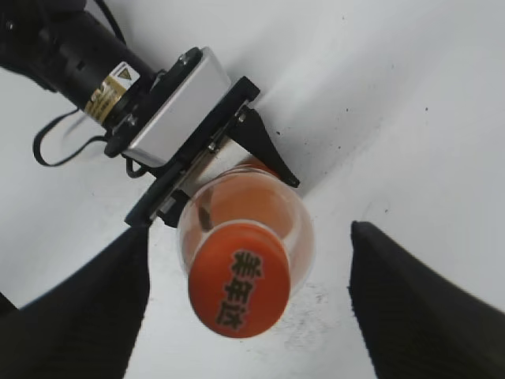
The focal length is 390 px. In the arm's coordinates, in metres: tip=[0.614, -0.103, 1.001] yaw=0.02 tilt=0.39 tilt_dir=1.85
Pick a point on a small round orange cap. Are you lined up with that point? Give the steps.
Small round orange cap: at (238, 290)
Where the gripper would land: (250, 256)
Error right in the image ≈ -0.001 m
Error up in the image ≈ -0.006 m
Image right, in the arm's axes = (cos(yaw), sin(yaw)) = (cos(0.02), sin(0.02)) = (1.000, 0.020)
Image up, in the arm's axes = (-sin(yaw), cos(yaw)) = (-0.020, 1.000)
Move = error right * image right + error up * image up = -0.001 * (1.000, 0.020) + (-0.006) * (-0.020, 1.000) = (-0.001, -0.006) m
Target = tip + move = (0.614, -0.103) + (-0.001, -0.006) = (0.613, -0.109) m
Distance to move = sqrt((-0.001)^2 + (-0.006)^2) = 0.006 m
Lined up (within 0.02 m)? 0.006 < 0.02, so yes
